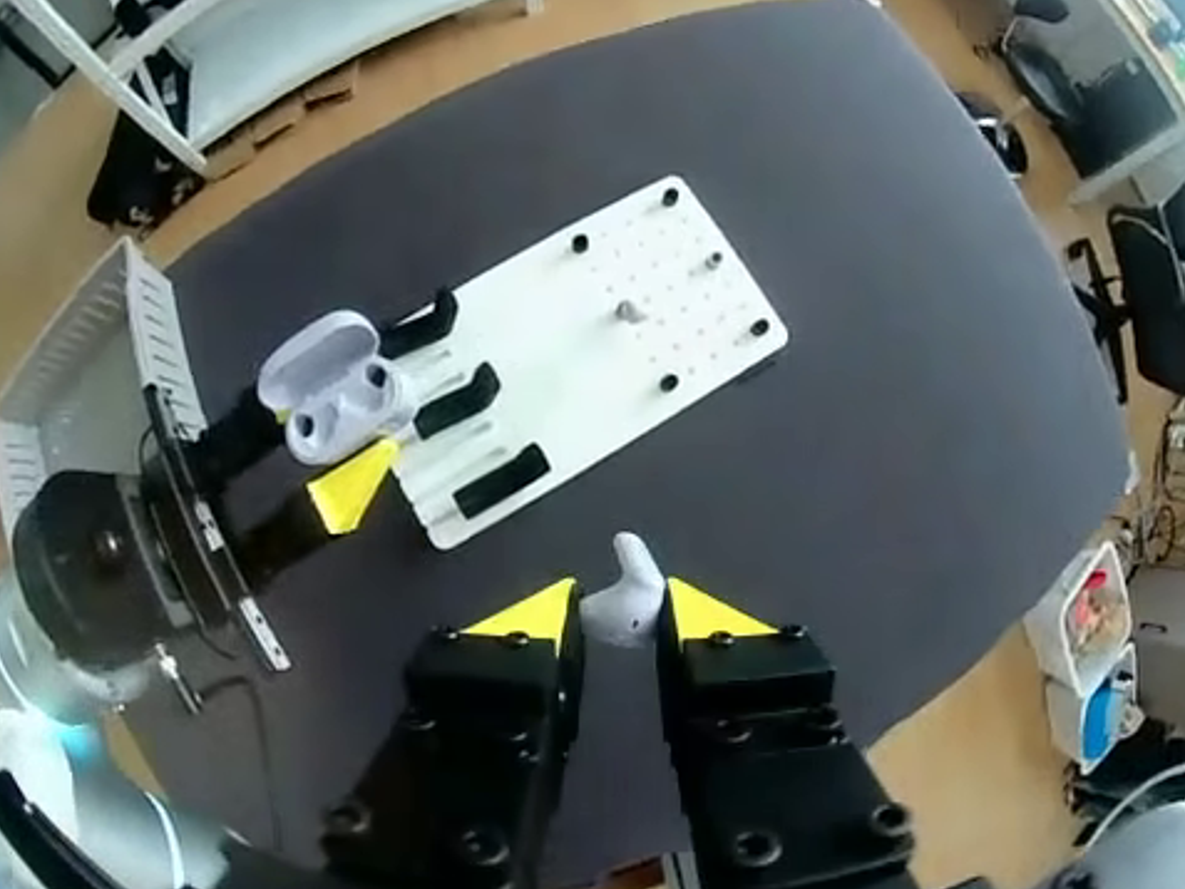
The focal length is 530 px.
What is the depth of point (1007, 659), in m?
1.103
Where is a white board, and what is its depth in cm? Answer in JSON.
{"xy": [582, 363], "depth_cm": 36.4}
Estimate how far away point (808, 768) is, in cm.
6.0
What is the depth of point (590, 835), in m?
0.318
